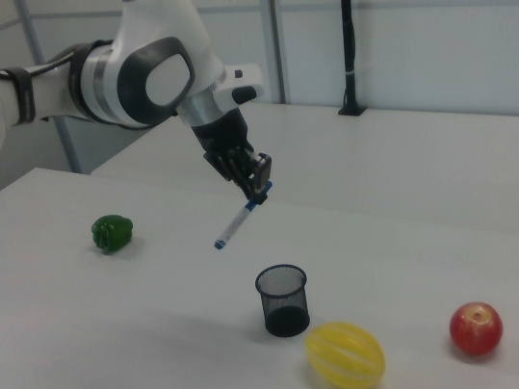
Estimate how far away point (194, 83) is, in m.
0.76
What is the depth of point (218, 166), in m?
0.93
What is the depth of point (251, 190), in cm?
91.8
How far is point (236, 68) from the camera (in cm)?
81.5
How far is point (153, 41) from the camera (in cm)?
69.9
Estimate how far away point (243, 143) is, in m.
0.85
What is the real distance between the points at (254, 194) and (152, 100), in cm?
27.6
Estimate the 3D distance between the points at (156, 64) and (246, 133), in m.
0.20
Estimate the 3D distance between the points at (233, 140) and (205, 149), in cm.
4.8
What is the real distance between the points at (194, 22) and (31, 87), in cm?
21.4
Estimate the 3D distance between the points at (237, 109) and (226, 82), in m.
0.05
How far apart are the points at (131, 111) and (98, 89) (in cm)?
5.1
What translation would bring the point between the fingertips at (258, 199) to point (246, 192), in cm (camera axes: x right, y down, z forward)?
-2.0, -1.2, -1.4
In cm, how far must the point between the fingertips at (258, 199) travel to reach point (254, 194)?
2.9
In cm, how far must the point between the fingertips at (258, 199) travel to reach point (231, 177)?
5.8
